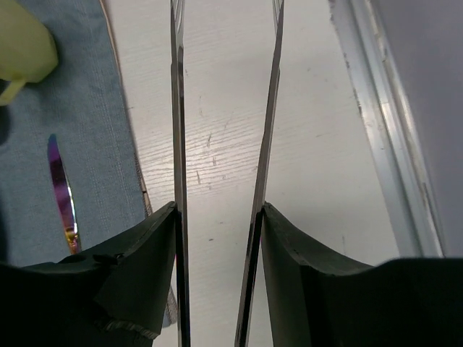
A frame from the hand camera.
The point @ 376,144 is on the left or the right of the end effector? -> Right.
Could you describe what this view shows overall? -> A black gripper with two long, thin fingers reaches over a pale, lightly marked surface. On the left is a blue-grey cloth with a slim, shiny, colourful item on it and part of a yellowish-green object near the top corner. A light, straight edge runs down the right side, with a plain greyish area beyond it.
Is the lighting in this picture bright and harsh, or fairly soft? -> Fairly soft and slightly dim.
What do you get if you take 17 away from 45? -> Taking 17 away from 45 leaves 28.
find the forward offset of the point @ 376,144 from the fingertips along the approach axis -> Around 13.3 cm.
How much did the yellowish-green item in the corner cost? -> I can't tell its price from a photo.
